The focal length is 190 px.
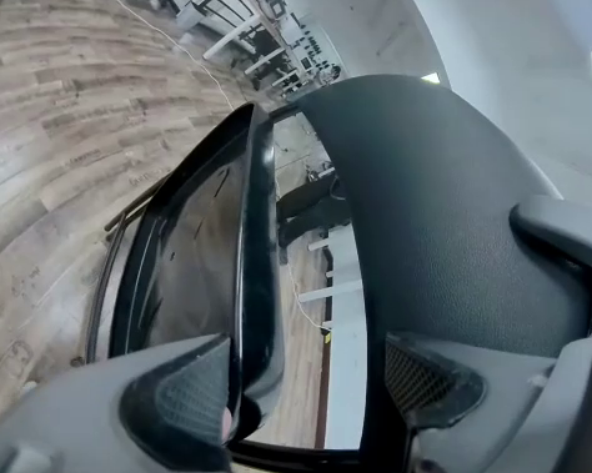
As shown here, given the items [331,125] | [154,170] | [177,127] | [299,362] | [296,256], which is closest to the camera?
[331,125]

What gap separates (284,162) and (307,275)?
5.168ft

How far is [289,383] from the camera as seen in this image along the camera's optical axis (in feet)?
3.58

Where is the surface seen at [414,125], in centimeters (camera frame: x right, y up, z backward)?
(12.7, 12.4, -16.8)

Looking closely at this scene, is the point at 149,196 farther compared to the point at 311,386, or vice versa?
the point at 311,386

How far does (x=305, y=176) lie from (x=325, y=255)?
148.1cm

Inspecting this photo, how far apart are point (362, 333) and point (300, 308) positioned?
667 millimetres

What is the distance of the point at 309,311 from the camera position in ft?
5.59

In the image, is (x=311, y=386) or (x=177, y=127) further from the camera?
(x=311, y=386)

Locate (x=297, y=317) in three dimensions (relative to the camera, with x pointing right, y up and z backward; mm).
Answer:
(11, -688, -1506)

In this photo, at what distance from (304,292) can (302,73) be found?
473.8 centimetres

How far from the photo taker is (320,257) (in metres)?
2.50

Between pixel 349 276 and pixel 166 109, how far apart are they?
239.5 centimetres

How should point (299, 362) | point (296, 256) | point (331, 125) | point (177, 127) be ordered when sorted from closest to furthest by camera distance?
point (331, 125)
point (177, 127)
point (299, 362)
point (296, 256)

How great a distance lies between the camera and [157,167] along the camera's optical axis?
82.9 cm

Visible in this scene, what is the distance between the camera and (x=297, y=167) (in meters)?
3.05

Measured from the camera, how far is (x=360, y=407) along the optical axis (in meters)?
1.11

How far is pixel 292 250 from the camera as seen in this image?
187.5cm

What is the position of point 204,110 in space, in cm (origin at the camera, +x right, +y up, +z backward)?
(-74.7, 101.8, -129.3)

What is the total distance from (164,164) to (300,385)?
1.70 metres

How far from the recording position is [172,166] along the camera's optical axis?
915 millimetres

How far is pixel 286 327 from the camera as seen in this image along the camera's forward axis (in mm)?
1322

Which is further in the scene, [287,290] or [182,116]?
[287,290]
